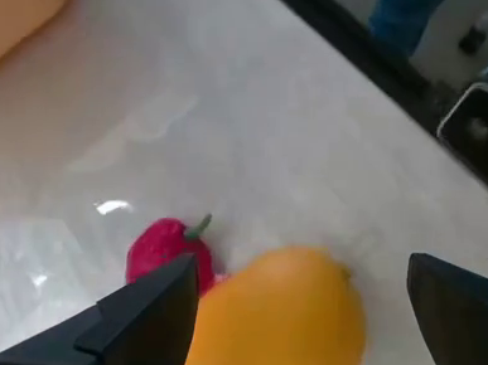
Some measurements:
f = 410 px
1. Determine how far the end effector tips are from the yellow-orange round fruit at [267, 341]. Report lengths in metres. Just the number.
0.029
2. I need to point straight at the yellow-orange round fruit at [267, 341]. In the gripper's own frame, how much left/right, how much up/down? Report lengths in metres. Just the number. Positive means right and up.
(-0.011, -0.026)
